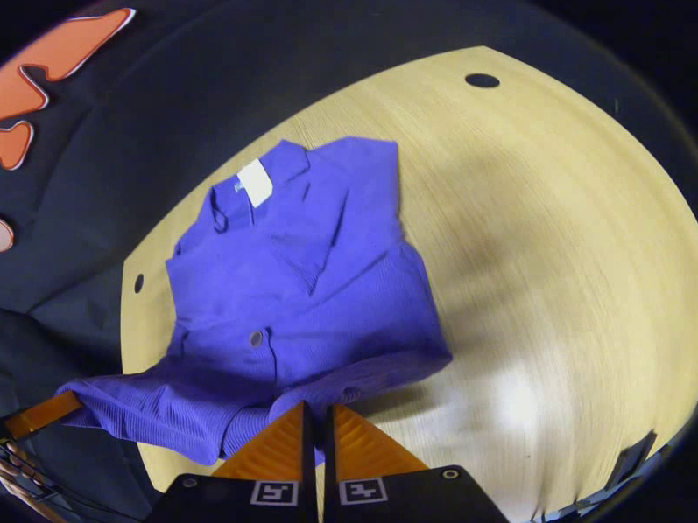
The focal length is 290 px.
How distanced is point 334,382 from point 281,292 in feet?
0.608

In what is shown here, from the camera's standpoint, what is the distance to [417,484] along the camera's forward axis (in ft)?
0.188

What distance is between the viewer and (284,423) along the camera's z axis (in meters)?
0.106

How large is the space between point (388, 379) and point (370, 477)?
101 millimetres

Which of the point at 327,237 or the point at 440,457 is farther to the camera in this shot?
the point at 327,237

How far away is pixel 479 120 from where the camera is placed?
1.011 feet

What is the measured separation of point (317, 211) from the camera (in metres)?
0.349

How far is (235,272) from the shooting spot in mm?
371

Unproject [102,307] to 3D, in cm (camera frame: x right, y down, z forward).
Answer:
(-72.7, 13.6, 59.1)

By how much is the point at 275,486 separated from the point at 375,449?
45 millimetres

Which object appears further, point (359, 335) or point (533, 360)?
point (359, 335)

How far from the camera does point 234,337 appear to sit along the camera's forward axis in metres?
0.332

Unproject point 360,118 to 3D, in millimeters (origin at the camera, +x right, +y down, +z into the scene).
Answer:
(27, -264, 405)

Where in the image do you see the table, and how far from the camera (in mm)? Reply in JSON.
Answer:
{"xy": [533, 386], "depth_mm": 187}

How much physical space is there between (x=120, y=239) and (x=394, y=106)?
69.7 centimetres

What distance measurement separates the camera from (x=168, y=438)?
16.8 centimetres

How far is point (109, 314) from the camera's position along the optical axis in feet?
2.038

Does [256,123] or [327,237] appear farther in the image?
[256,123]
